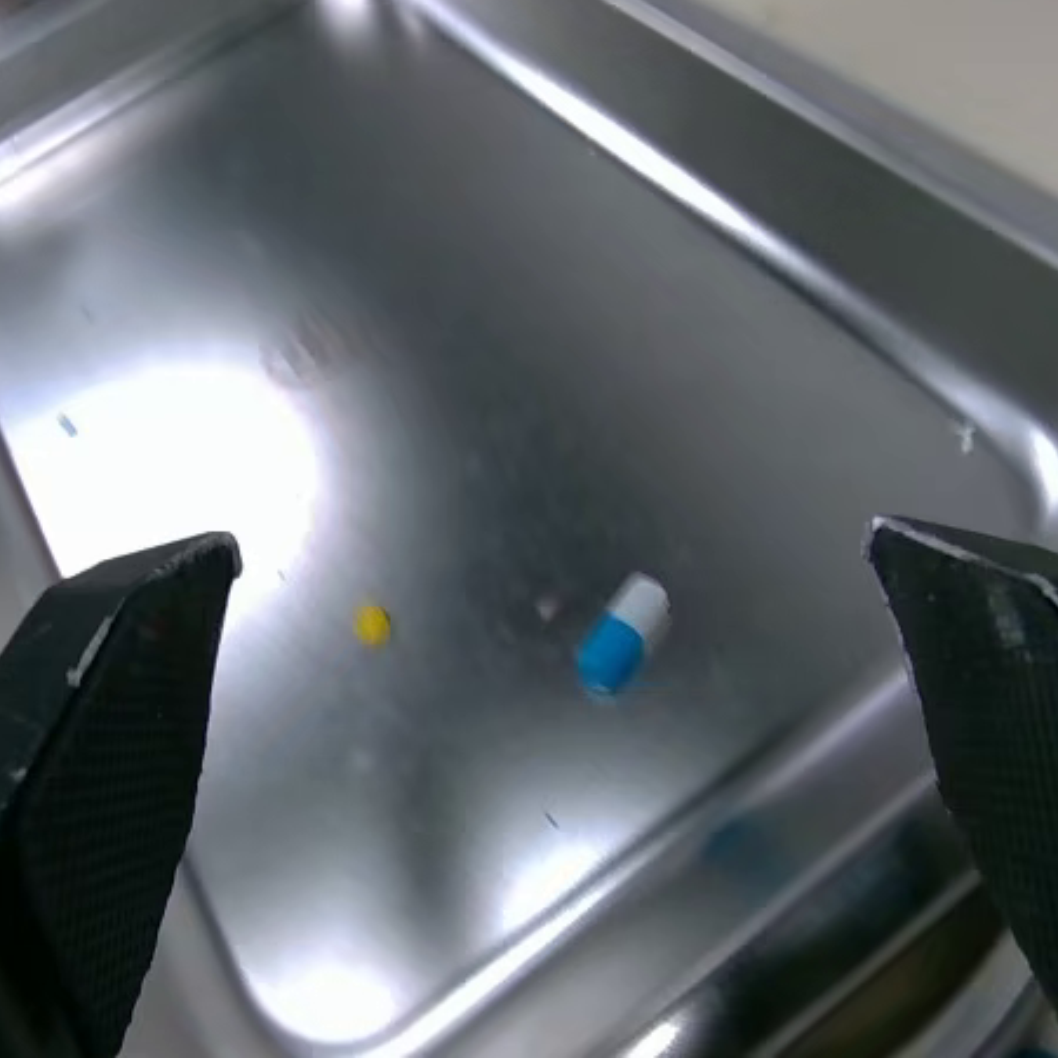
Lengthwise, the blue-white capsule comes in at around 22 mm.
